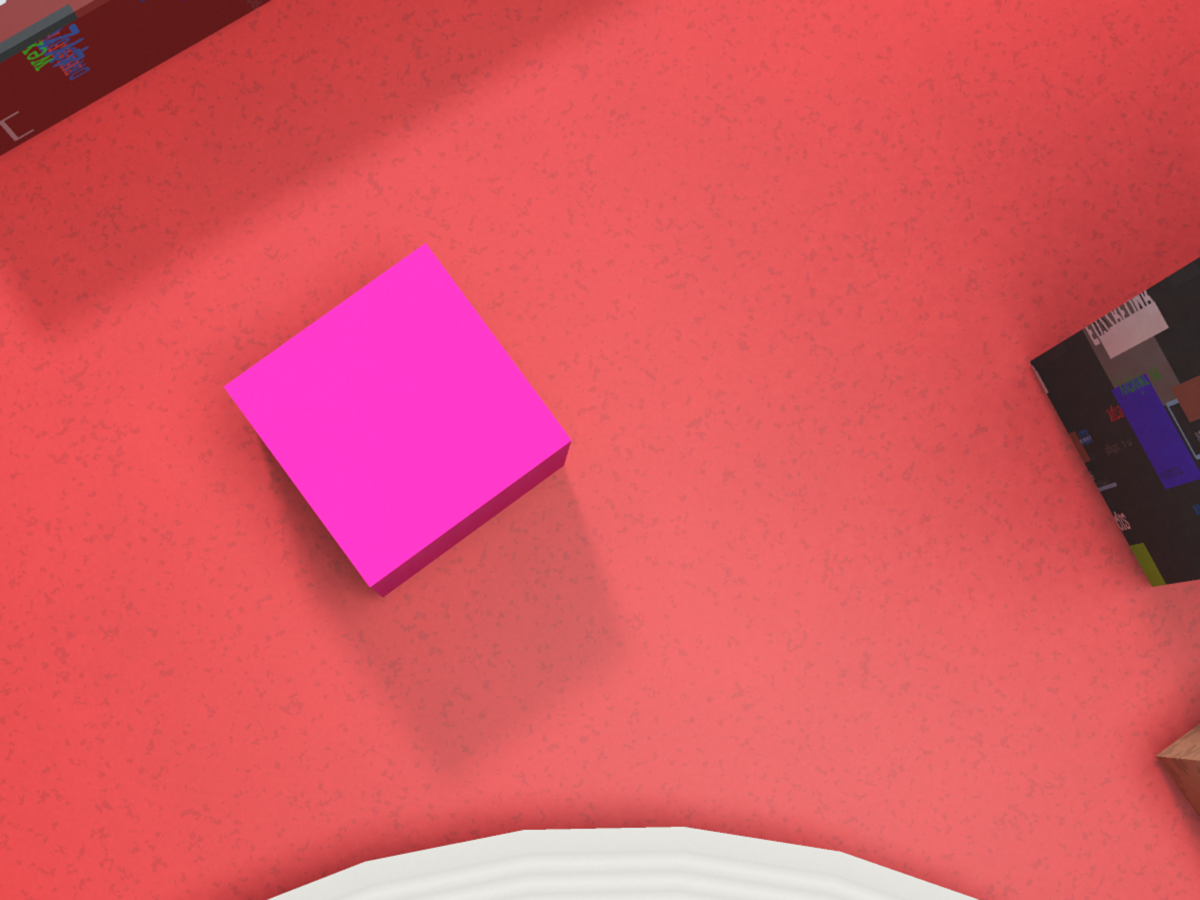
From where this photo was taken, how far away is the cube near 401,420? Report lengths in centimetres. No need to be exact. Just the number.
29
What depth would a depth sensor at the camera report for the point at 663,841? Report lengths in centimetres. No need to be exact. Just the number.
30
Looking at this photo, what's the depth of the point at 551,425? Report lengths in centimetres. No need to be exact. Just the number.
29
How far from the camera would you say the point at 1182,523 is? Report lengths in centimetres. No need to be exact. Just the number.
30
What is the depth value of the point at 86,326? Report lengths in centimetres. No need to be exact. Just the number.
33
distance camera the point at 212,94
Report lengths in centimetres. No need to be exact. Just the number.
33
